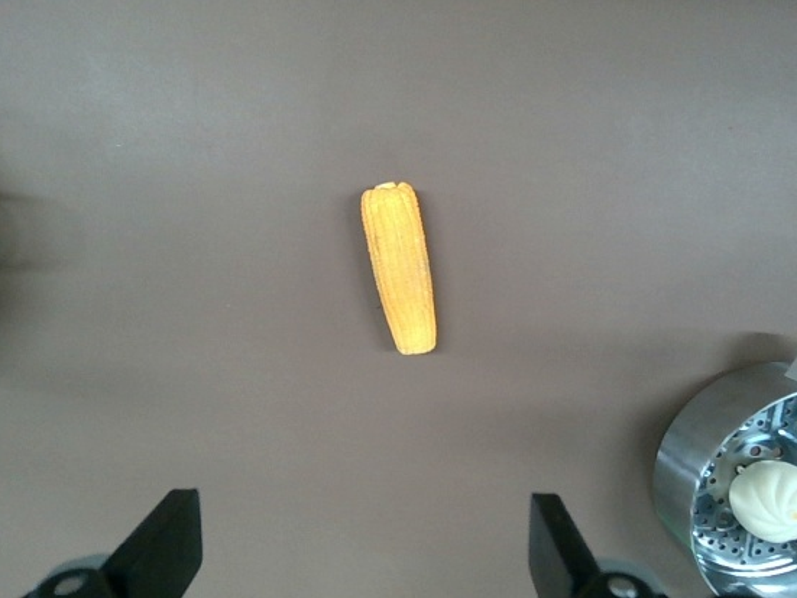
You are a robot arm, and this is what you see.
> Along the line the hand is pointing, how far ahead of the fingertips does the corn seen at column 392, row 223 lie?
About 324 mm.
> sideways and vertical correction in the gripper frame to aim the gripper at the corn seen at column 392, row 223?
2 mm right, then 89 mm up.
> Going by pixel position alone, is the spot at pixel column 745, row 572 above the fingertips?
No.
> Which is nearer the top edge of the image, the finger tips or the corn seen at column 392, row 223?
The corn seen at column 392, row 223.
